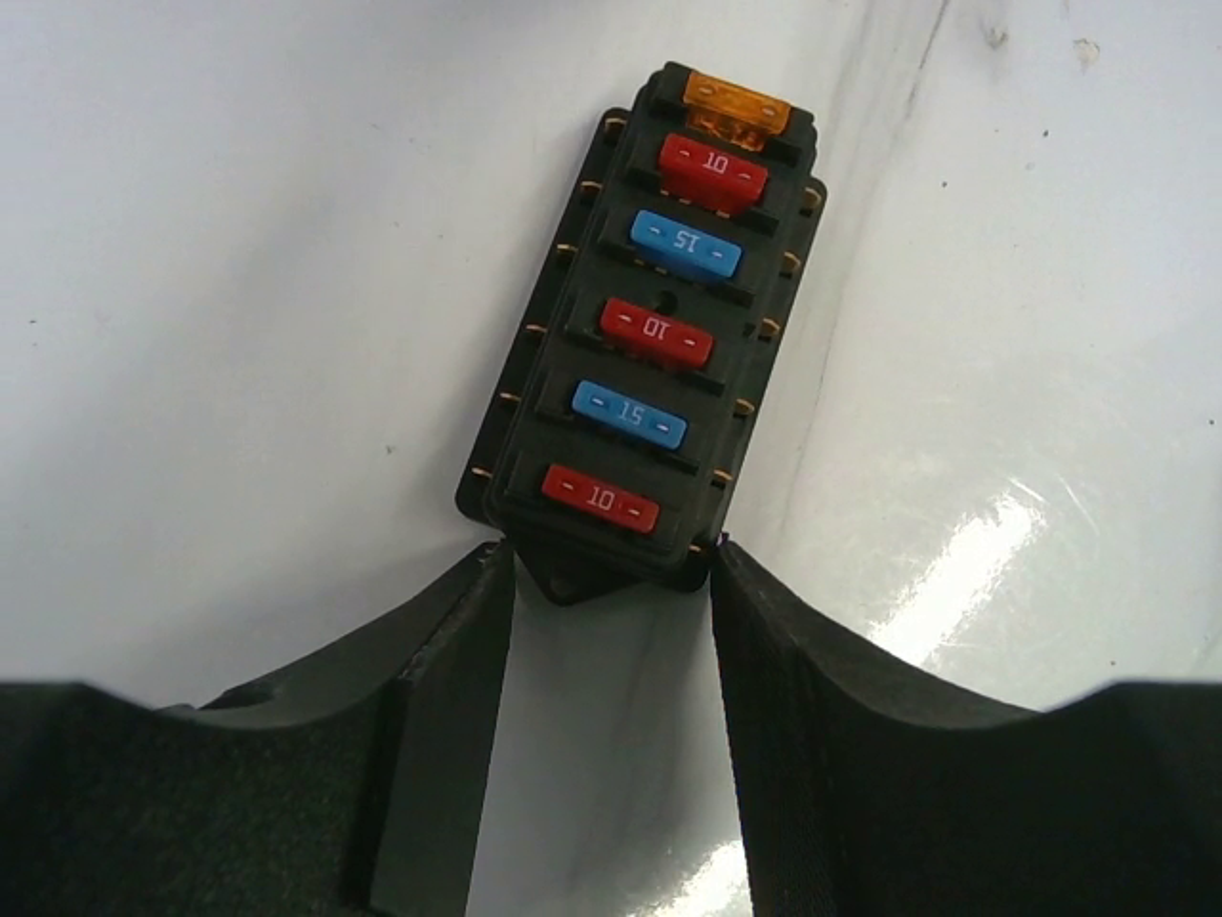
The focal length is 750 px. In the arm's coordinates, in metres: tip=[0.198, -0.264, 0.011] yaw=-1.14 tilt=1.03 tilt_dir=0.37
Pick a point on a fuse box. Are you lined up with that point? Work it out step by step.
Fuse box: at (604, 463)
Going straight down, the gripper lands at: (579, 551)
Error right in the picture ≈ 0.003 m
Error up in the picture ≈ 0.014 m
Picture right, in the arm's axes = (cos(yaw), sin(yaw)) = (cos(-1.14), sin(-1.14)) = (0.418, -0.909)
Picture up, in the arm's axes = (-sin(yaw), cos(yaw)) = (0.909, 0.418)
Move = error right · picture right + error up · picture up = 0.003 · (0.418, -0.909) + 0.014 · (0.909, 0.418) = (0.014, 0.003) m
Goal = tip + move = (0.198, -0.264) + (0.014, 0.003) = (0.212, -0.261) m
Distance to move = √(0.014² + 0.003²) = 0.014 m
Lined up (within 0.02 m)? 0.014 < 0.02, so yes
